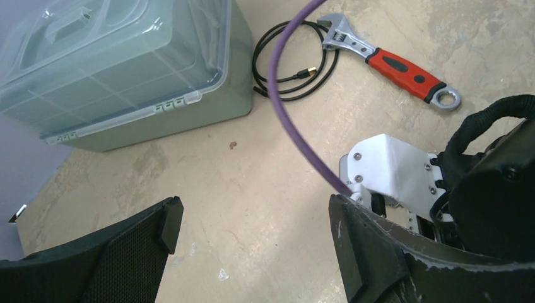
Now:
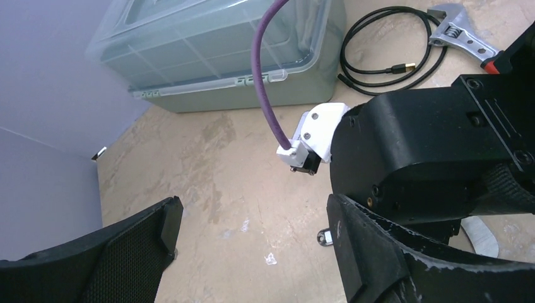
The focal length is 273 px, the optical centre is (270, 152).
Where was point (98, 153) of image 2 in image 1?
[16, 214]
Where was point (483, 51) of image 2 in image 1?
[365, 49]
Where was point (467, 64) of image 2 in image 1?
[355, 62]
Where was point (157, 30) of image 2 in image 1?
[58, 71]
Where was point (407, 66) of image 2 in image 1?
[309, 71]
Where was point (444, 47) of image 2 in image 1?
[336, 50]
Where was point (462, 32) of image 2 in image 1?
[346, 36]
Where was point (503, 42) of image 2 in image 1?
[378, 41]
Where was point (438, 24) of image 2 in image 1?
[327, 32]
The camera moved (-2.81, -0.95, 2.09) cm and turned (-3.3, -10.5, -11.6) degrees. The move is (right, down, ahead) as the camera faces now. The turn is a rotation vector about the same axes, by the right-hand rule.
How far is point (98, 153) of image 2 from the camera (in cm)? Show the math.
Match in image 1: (16, 214)
Lens distortion: small
With the camera's turn undone = (16, 214) rotated by (3.3, 10.5, 11.6) degrees = (93, 150)
Shift in x = 93 - 98 = -5 px, too small to triangulate
Depth ≈ 78.6 cm
